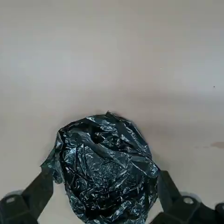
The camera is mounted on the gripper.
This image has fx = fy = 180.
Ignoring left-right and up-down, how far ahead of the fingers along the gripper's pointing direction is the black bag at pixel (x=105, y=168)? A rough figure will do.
408mm.

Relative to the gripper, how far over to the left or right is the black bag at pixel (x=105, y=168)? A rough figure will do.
Left by 32mm.

